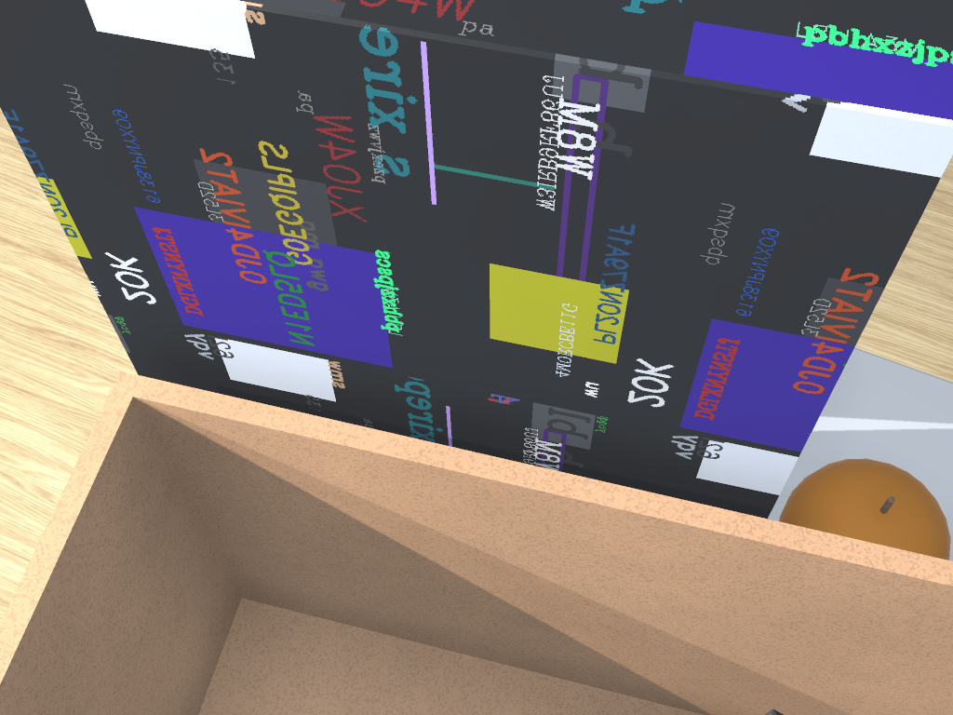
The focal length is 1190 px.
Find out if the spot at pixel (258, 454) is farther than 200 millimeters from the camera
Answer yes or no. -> Yes.
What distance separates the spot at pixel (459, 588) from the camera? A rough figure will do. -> As far as I can tell, the spot at pixel (459, 588) is 397 millimeters from the camera.
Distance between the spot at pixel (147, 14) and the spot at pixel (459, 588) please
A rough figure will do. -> The Euclidean distance from the spot at pixel (147, 14) to the spot at pixel (459, 588) measures 232 millimeters.
